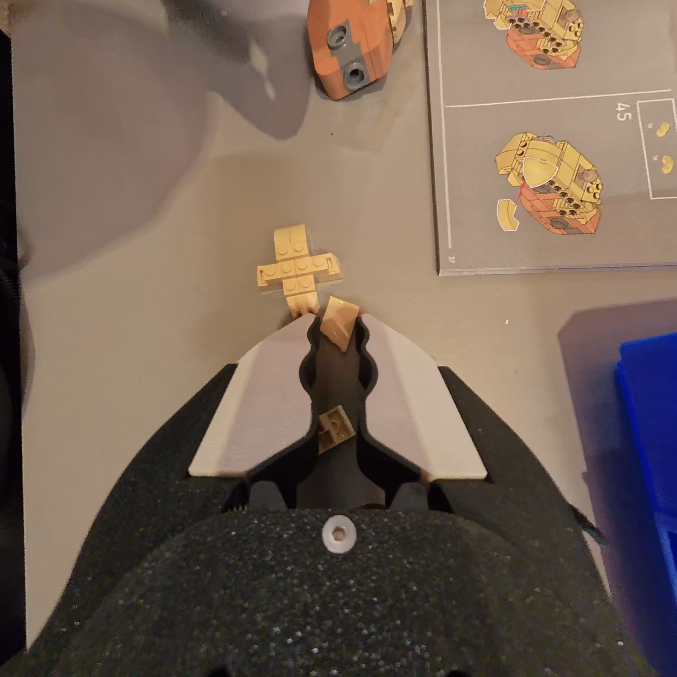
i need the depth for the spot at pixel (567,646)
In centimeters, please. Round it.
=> 4
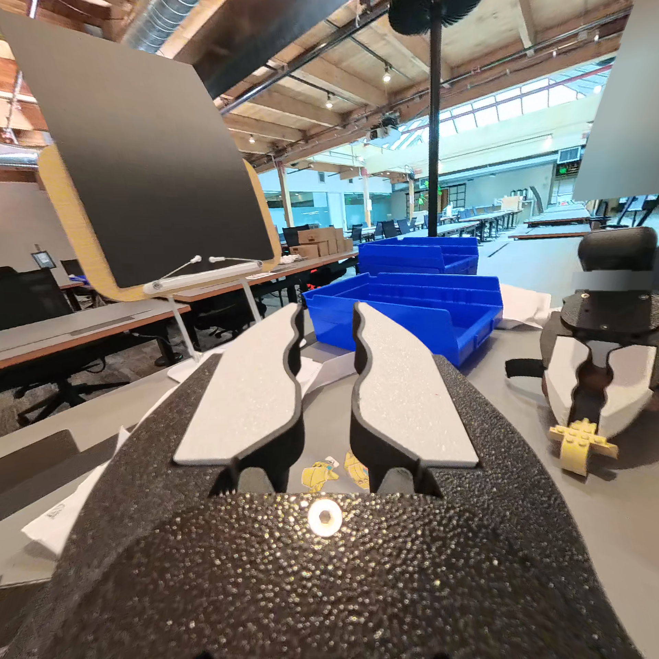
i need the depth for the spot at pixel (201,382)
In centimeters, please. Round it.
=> 8
